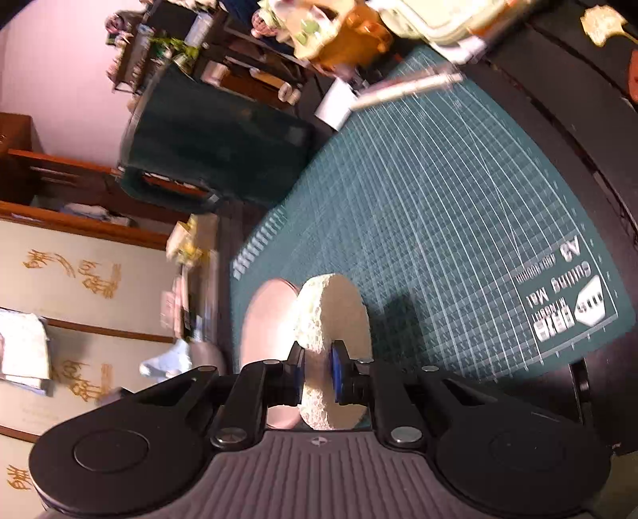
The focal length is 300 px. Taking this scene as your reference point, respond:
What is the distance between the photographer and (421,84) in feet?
0.649

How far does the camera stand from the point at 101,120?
1583 mm

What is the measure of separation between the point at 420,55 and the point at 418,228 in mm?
179

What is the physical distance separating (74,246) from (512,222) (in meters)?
2.088

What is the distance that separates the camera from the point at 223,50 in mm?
1242

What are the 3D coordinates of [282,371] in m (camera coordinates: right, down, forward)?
(-0.012, 0.031, 0.095)

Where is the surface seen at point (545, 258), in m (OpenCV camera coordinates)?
(0.119, -0.010, 0.123)

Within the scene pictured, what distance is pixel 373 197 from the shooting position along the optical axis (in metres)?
0.243

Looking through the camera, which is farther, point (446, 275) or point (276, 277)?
point (276, 277)

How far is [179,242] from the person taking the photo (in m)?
0.578

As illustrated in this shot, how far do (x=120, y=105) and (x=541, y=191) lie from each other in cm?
249.4

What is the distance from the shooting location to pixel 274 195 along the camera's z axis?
0.367 metres

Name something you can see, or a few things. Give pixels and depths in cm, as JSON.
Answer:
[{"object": "round sponge", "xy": [330, 320], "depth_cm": 13.4}]

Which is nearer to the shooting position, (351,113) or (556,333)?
(556,333)

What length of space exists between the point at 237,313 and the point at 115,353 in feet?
4.476

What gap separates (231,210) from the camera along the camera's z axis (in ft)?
1.851

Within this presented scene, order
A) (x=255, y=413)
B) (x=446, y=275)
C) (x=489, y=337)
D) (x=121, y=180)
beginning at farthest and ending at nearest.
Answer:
1. (x=121, y=180)
2. (x=446, y=275)
3. (x=489, y=337)
4. (x=255, y=413)

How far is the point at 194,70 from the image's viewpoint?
1.374m
